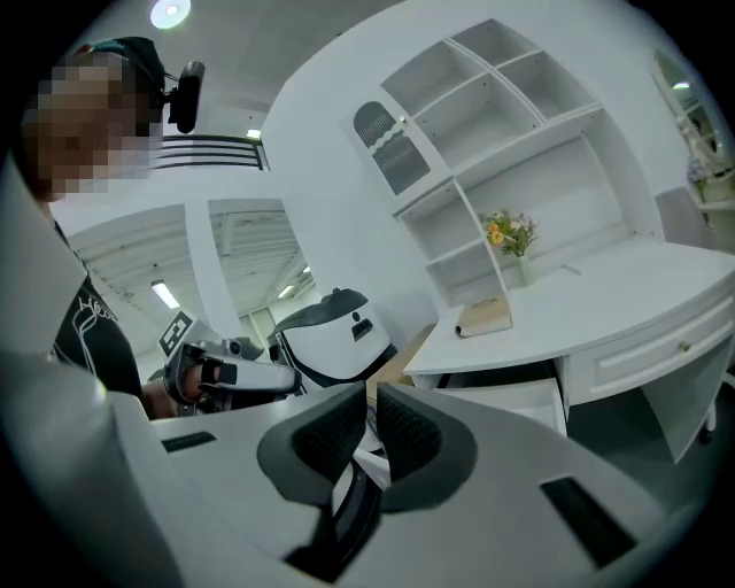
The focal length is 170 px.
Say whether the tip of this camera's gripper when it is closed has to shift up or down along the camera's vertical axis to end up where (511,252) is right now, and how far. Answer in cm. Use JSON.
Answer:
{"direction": "up", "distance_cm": 24.3}

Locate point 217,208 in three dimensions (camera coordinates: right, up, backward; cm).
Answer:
(-156.7, 89.8, -132.4)

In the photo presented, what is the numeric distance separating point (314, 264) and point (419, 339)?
1.232 m

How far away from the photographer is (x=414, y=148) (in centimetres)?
59.9

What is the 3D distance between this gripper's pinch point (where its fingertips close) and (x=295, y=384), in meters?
0.088

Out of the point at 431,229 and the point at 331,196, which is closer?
the point at 431,229

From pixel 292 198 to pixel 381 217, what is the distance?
3.926 ft

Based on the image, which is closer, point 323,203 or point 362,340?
point 362,340

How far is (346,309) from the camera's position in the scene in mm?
923

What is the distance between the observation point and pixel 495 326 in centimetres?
42.7

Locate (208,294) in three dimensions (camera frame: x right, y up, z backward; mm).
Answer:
(-1219, 9, -1026)

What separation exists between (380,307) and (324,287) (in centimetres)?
64.7

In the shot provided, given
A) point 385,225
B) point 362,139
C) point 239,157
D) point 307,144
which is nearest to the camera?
point 362,139

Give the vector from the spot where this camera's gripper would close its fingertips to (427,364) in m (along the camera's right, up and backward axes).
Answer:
(0.170, -0.143, -0.355)

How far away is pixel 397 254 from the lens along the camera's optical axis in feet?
3.533

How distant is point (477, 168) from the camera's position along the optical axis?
0.539 metres

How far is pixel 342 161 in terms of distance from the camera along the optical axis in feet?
3.711

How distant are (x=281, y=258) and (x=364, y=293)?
316.3cm

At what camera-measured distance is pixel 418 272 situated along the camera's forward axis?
3.358ft

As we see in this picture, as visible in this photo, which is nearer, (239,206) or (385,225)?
(385,225)

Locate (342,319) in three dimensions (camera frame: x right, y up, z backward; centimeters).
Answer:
(-14.2, -12.4, -87.9)

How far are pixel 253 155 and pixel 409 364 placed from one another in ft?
10.397

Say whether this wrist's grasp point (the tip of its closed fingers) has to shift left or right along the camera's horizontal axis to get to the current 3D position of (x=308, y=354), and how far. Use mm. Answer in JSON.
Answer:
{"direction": "left", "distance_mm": 294}

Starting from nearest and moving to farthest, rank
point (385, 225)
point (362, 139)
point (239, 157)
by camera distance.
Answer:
point (362, 139)
point (385, 225)
point (239, 157)

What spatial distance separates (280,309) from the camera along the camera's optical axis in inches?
191.02

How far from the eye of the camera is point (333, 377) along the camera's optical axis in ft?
2.553

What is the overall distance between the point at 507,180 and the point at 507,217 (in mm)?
288
